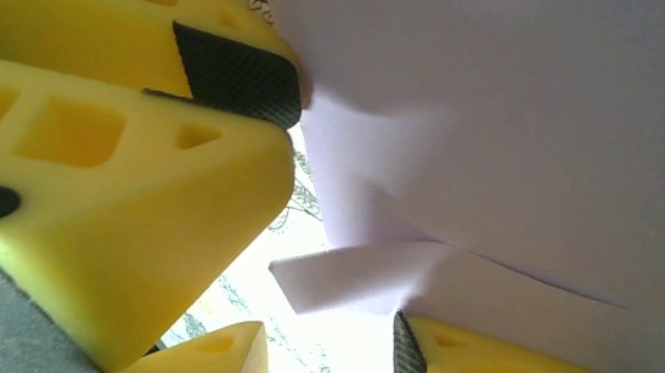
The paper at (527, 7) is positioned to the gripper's right.
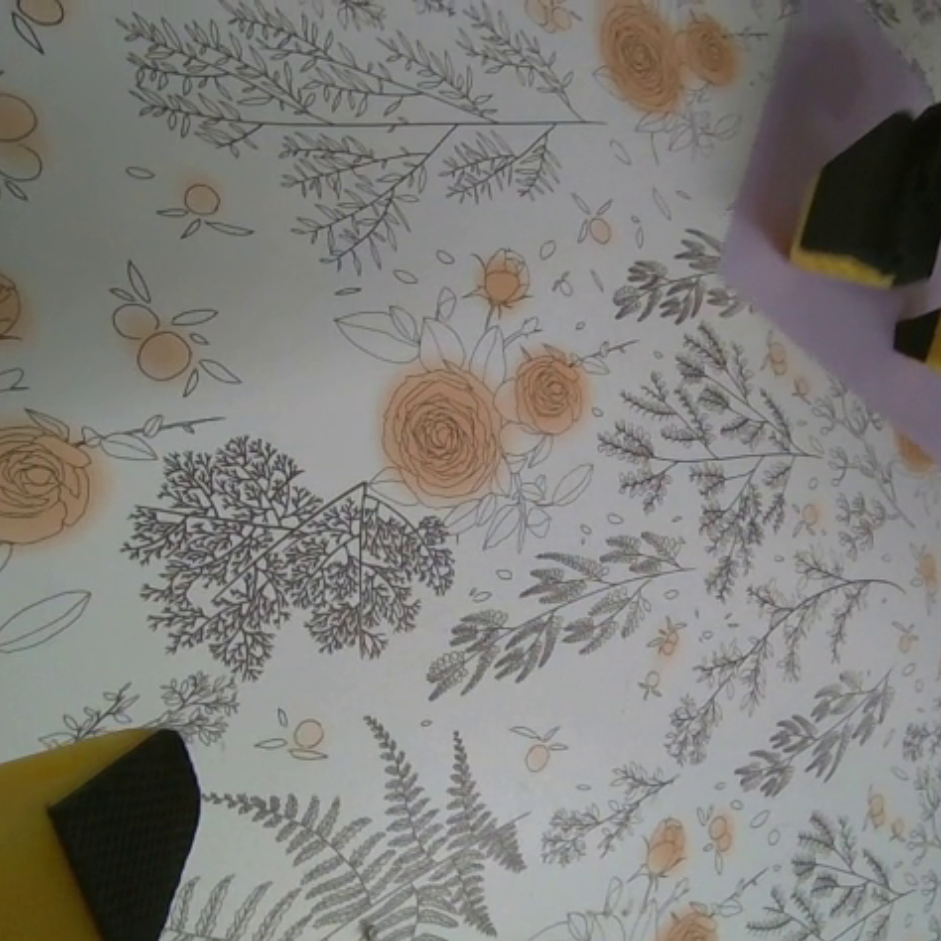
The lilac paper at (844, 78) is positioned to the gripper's right.
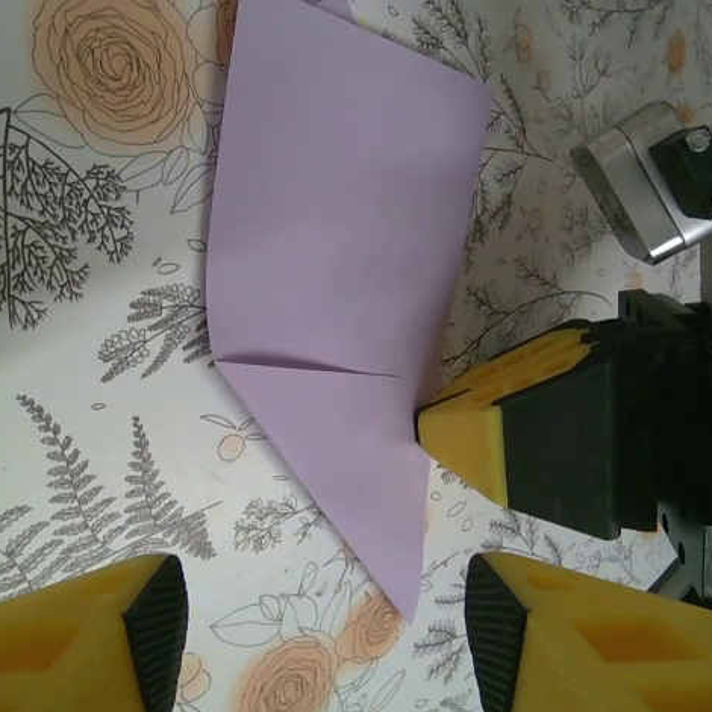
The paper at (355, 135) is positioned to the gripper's right.
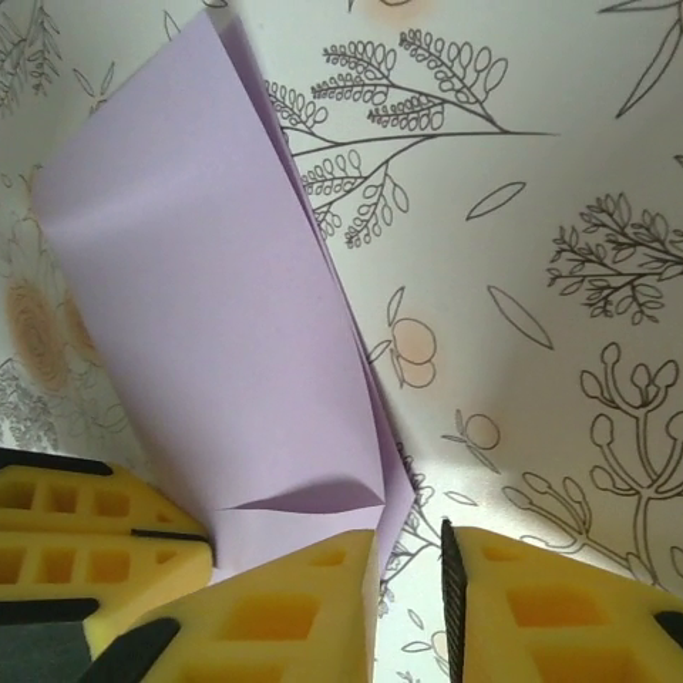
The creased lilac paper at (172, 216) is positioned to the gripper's left.
